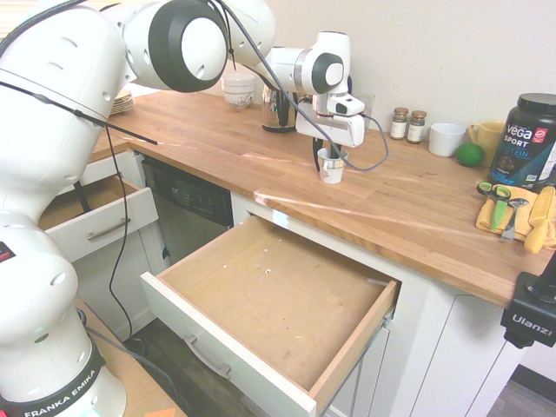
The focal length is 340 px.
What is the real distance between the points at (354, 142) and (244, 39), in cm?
40.1
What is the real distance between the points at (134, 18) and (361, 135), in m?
0.573
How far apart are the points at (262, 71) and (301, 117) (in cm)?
20.5
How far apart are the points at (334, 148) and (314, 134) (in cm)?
6.6
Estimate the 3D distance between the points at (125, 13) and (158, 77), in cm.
8.3
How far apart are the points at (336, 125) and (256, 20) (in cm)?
38.8
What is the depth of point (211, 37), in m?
0.394
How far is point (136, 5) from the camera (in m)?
0.404
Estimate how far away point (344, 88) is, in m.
0.810
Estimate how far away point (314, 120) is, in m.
0.891
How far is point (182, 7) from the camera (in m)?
0.374
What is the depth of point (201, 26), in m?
0.384
